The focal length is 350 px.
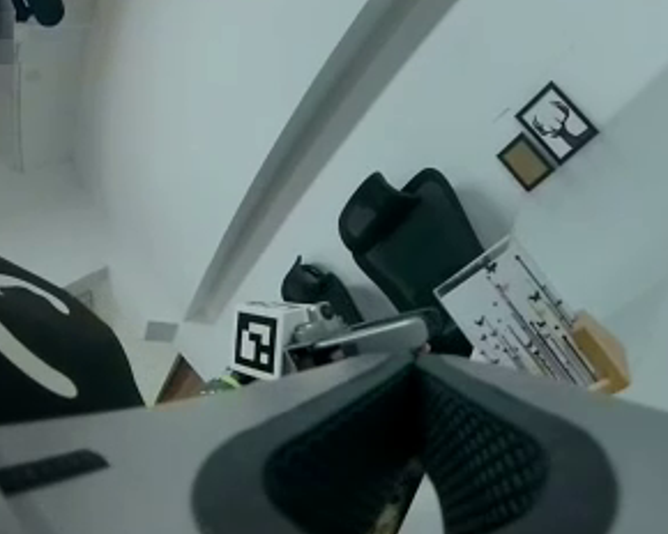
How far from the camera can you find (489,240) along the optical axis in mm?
1081

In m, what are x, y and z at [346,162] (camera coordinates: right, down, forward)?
(0.037, -0.383, 1.265)

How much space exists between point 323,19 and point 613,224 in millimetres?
974

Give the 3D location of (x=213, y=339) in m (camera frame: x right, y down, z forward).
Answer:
(-0.833, 0.505, 2.508)

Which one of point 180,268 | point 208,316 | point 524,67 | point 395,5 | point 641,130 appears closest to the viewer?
point 641,130

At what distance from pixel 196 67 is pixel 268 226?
764 millimetres

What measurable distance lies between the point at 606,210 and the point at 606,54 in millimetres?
446

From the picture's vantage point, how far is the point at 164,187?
182.3 cm

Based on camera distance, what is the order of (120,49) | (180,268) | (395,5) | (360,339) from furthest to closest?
(180,268)
(120,49)
(395,5)
(360,339)

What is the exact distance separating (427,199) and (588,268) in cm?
51.5

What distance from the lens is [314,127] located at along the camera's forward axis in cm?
125.8

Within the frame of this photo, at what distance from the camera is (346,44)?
931 mm

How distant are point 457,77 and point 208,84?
986 millimetres

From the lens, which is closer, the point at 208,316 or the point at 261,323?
the point at 261,323

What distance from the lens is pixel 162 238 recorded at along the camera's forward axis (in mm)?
2078

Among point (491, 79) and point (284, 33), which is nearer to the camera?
point (491, 79)

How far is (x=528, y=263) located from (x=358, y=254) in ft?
3.507

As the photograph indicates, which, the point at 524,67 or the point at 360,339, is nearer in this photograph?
the point at 360,339

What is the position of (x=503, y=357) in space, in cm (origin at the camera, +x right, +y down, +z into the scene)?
(13.7, 8.2, 27.3)

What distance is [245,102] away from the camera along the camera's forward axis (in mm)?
1228

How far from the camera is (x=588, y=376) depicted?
0.736 feet

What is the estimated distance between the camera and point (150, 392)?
3564mm

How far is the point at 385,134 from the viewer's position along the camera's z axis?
43.90 inches
